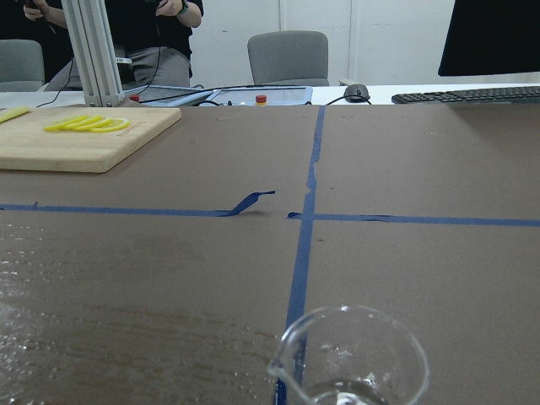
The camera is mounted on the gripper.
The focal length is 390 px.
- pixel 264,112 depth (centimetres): 66.4
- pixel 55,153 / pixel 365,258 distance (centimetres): 38.9
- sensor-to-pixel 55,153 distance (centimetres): 46.9
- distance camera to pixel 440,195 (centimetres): 36.7
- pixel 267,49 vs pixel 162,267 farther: pixel 267,49
